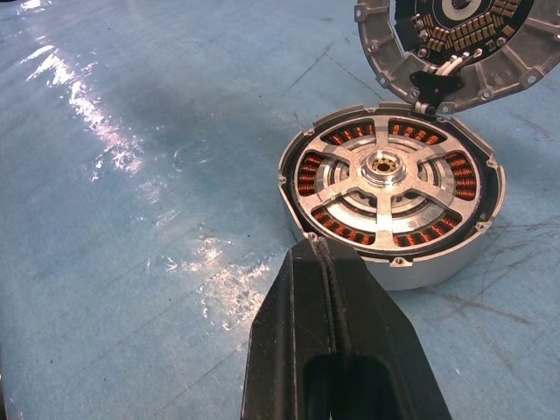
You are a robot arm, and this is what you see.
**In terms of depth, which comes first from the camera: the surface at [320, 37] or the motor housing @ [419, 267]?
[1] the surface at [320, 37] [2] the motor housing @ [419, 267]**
[2]

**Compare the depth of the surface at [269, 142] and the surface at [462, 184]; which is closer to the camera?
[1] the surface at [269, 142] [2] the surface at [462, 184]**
[2]

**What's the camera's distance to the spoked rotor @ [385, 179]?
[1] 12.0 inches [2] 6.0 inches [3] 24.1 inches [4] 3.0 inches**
[2]

